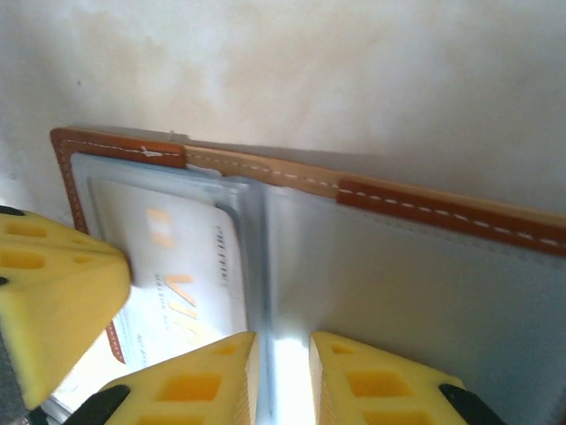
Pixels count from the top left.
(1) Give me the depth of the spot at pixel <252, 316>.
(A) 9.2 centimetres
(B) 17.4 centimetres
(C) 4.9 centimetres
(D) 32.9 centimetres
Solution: A
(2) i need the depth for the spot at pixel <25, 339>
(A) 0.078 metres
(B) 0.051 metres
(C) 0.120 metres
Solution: A
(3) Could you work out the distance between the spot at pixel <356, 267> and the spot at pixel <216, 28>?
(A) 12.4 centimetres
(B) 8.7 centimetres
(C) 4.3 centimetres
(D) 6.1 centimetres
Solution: D
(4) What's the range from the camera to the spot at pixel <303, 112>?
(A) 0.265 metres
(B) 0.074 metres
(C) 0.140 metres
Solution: B
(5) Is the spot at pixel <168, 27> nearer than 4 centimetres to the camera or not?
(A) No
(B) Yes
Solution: A
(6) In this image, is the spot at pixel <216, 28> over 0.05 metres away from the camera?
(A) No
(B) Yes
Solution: B
